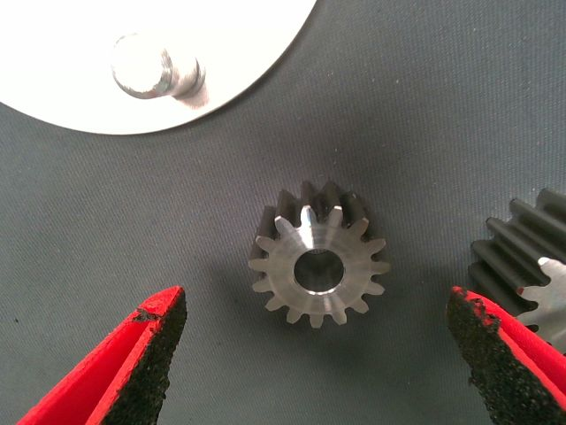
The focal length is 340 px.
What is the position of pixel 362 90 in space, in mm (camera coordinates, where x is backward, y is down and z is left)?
(-110, -38, -24)

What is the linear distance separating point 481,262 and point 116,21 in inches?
5.74

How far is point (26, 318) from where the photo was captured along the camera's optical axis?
0.142 meters

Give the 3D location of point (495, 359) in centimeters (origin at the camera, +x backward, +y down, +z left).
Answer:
(-7.6, 3.4, -4.7)

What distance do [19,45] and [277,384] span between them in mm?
153

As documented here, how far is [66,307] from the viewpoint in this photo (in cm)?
13.9

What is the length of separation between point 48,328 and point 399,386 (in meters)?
0.153

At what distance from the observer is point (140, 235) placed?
0.416ft

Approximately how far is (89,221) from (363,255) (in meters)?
0.099

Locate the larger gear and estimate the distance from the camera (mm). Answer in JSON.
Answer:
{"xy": [523, 270], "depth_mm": 102}

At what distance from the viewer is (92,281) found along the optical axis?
13.4 centimetres

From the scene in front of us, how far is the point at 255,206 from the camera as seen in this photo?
123 millimetres

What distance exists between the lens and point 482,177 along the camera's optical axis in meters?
0.120

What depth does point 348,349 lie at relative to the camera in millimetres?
142

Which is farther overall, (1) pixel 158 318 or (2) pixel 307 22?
(2) pixel 307 22

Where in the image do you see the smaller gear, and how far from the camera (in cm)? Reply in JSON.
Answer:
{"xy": [318, 265], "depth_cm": 10.9}

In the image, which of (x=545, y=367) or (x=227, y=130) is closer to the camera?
(x=545, y=367)

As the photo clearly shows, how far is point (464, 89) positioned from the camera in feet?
0.362

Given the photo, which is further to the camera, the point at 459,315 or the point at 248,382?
the point at 248,382
